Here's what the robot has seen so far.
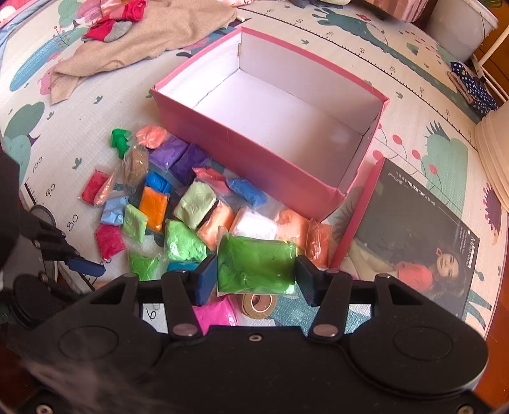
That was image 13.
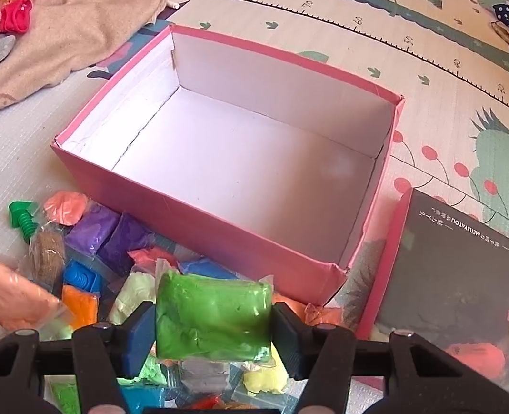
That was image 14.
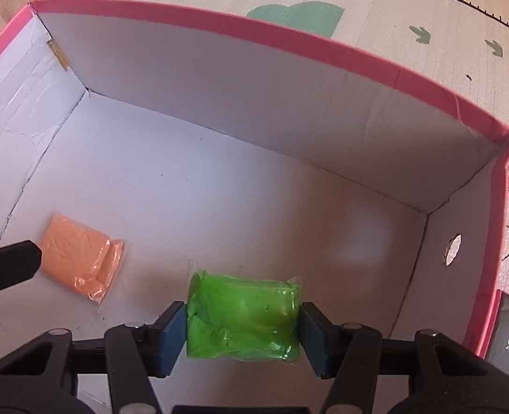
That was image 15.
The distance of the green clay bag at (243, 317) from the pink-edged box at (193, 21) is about one hundred thirty-four millimetres.
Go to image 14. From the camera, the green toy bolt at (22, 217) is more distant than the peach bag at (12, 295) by one hundred ninety-three millimetres.
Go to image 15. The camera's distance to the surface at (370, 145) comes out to one hundred seventy-eight millimetres.
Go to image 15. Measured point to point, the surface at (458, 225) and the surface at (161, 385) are one hundred ninety-one millimetres apart.
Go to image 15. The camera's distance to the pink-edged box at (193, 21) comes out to one hundred forty-seven millimetres.
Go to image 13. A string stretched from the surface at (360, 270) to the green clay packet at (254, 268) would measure two hundred eleven millimetres.
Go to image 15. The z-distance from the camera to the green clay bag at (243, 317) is one hundred thirty-three millimetres.
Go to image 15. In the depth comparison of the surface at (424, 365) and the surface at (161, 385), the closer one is the surface at (424, 365).
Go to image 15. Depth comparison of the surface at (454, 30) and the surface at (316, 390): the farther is the surface at (454, 30).
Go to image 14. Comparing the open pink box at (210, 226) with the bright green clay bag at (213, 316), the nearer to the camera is the bright green clay bag.
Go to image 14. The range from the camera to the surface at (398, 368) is seventy-one millimetres.
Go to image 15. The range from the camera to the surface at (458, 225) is one hundred fifty-six millimetres.
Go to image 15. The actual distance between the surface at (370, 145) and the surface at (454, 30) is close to two hundred twenty-six millimetres.
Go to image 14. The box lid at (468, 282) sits three hundred seventeen millimetres from the camera.
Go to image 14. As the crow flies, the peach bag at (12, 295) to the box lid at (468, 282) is three hundred ninety-one millimetres.
